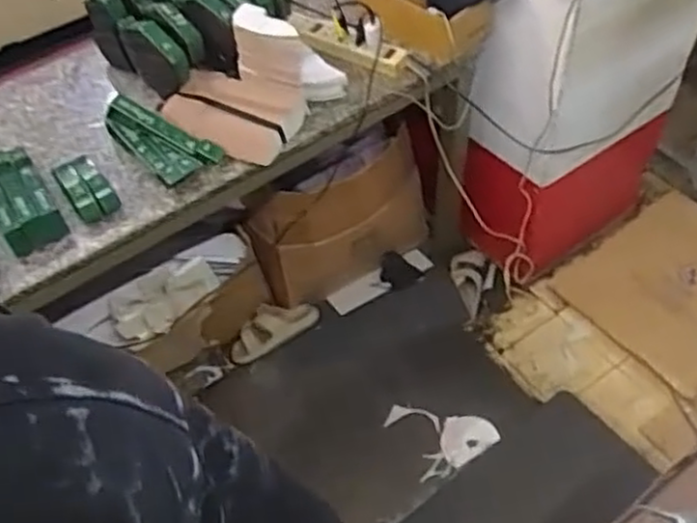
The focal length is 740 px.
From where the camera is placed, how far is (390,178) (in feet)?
6.294

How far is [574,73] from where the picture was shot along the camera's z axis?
1551mm

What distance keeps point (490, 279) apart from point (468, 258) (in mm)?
88

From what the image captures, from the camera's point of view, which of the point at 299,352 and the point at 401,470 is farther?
the point at 299,352

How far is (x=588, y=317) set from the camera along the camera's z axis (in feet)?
6.798

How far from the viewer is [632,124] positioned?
1823 mm

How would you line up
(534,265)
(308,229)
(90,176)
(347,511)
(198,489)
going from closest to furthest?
1. (198,489)
2. (90,176)
3. (347,511)
4. (308,229)
5. (534,265)

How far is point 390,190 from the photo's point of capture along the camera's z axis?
1963 mm

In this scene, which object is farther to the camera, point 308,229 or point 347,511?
point 308,229

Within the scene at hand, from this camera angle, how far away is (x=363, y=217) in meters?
1.894

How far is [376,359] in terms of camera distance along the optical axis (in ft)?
6.900

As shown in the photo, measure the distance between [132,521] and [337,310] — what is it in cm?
190.9

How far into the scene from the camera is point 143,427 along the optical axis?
24.9cm

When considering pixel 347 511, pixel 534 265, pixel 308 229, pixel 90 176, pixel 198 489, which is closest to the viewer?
pixel 198 489

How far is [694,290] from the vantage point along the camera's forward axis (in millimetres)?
2024

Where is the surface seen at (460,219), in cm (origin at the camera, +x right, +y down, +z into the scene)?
(31.1, -11.6, 204.7)

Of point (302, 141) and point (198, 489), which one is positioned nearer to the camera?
point (198, 489)

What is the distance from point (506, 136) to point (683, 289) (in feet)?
2.360

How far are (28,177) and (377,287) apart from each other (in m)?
1.036

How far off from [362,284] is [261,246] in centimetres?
41.2

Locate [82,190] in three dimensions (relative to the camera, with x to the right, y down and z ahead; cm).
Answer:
(-50.1, -13.4, 139.5)

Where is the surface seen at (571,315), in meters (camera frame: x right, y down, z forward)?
(0.630, 0.151, 2.086)

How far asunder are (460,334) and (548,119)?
2.290ft
